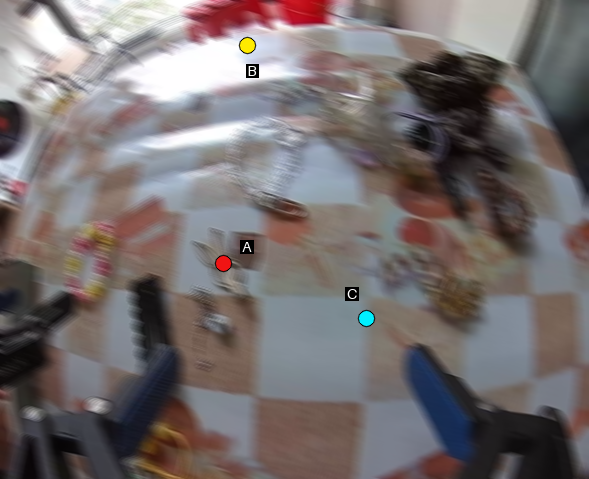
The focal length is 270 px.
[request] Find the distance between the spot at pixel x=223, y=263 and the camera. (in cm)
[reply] roughly 17.6 centimeters
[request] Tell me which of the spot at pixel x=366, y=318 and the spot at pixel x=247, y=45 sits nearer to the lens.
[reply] the spot at pixel x=366, y=318
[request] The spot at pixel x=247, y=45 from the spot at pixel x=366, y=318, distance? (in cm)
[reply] roughly 32.7 centimeters
